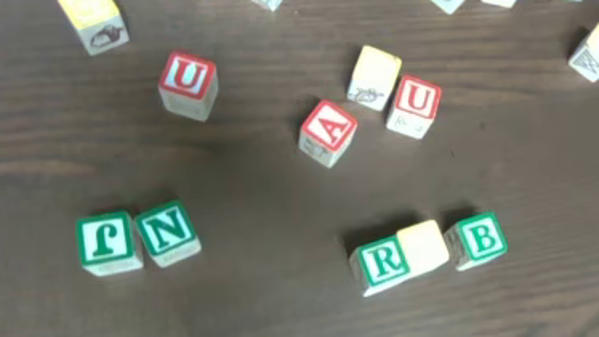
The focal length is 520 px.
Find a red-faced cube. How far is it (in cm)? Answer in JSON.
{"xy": [189, 73], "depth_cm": 34.6}
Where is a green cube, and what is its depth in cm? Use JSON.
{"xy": [165, 225], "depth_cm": 31.8}
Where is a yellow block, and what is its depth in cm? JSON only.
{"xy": [87, 2], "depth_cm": 34.4}
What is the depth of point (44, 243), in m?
0.33
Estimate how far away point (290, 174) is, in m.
0.38
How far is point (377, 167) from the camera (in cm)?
39.1
